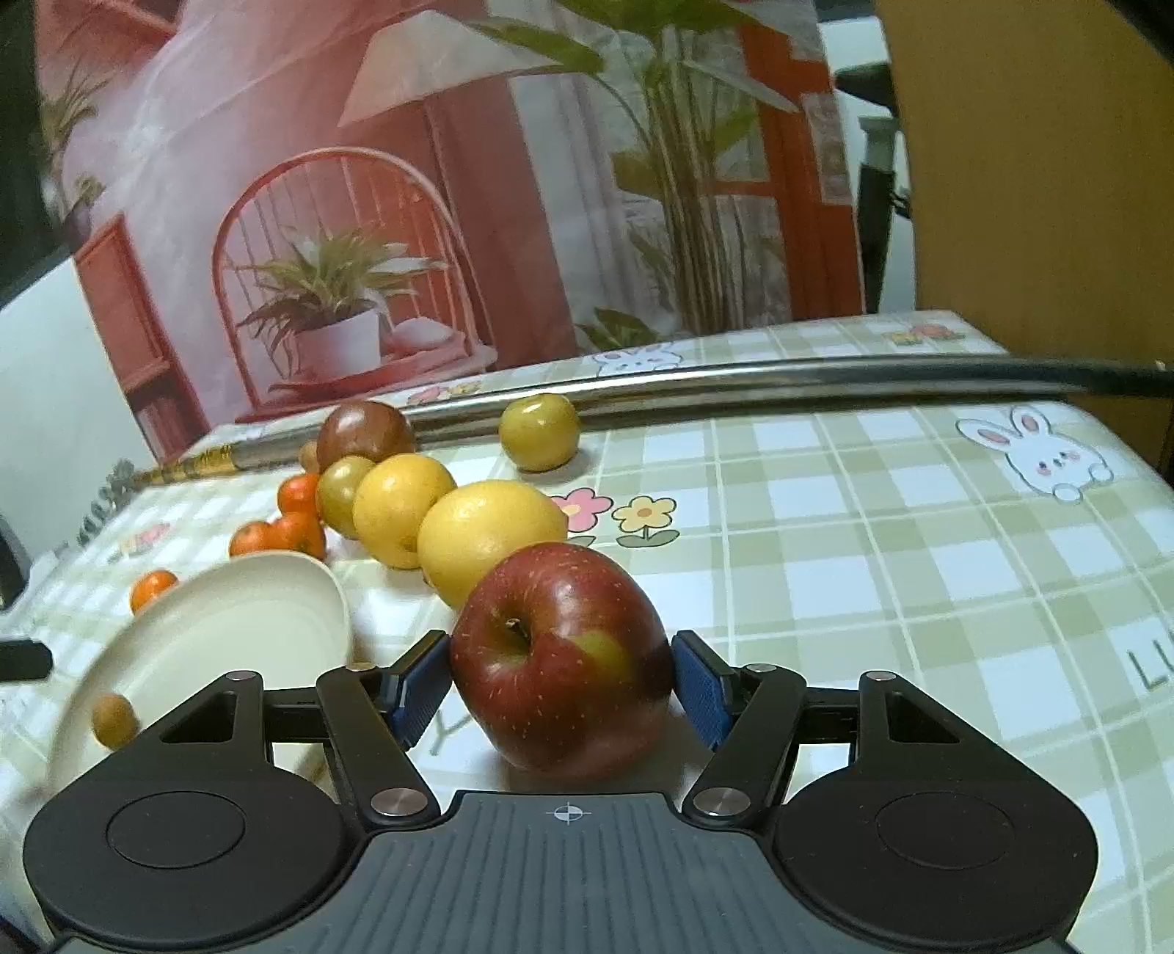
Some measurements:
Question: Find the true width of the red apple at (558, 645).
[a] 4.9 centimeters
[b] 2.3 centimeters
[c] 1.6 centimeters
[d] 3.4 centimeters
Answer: a

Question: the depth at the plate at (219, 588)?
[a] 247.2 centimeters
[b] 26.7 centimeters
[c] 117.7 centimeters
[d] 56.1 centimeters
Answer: b

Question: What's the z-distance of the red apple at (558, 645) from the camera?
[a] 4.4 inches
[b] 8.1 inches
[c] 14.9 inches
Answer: a

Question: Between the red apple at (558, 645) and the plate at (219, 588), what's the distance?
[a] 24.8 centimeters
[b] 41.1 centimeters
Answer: a

